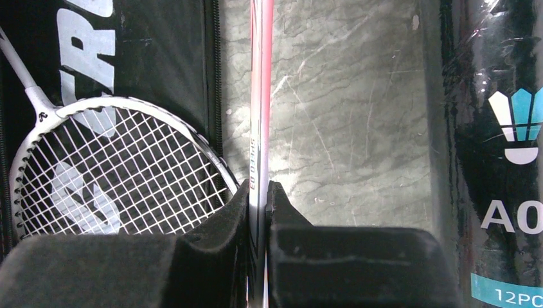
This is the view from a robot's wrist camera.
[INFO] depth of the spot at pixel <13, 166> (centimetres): 21.3
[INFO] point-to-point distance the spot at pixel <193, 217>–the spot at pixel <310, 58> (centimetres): 14.0
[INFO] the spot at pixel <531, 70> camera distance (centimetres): 10.5
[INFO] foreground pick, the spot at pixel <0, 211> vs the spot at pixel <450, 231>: spot at pixel <450, 231>
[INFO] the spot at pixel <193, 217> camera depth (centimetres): 20.9
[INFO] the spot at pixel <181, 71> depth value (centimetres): 18.8
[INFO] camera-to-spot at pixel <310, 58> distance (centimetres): 17.8
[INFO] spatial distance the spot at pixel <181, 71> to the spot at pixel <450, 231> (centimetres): 18.6
